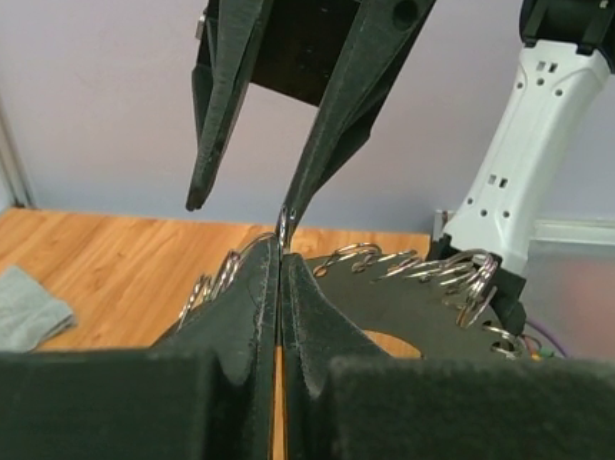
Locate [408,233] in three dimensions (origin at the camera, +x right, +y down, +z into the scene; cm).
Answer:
(14.2, 0.4, 80.1)

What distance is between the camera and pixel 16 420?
0.03 m

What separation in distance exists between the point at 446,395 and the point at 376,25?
0.511ft

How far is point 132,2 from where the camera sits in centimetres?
76.7

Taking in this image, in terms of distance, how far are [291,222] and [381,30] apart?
0.216 feet

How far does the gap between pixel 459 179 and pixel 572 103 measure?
0.36 metres

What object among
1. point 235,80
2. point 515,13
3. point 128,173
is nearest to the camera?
point 235,80

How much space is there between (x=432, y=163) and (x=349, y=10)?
2.064 ft

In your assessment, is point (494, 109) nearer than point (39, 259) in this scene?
Yes

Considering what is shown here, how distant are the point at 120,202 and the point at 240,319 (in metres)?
0.93

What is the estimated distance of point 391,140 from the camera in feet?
2.62

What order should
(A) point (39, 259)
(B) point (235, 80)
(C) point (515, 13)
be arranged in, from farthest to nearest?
(A) point (39, 259) → (C) point (515, 13) → (B) point (235, 80)

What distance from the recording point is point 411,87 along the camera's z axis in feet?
2.46

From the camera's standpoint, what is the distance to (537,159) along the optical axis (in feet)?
1.51

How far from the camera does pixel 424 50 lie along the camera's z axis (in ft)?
2.37

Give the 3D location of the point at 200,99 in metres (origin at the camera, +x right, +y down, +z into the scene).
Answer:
(-0.040, -0.050, 0.207)

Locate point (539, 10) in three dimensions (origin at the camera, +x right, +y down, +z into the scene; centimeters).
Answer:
(19.8, -18.8, 47.1)

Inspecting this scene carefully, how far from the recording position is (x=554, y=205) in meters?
0.79

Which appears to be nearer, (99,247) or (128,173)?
(99,247)

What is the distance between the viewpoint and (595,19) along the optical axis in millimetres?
445

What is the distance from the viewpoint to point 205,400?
37mm

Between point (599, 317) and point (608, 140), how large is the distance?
0.784 feet

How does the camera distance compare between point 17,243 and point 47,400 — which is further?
point 17,243
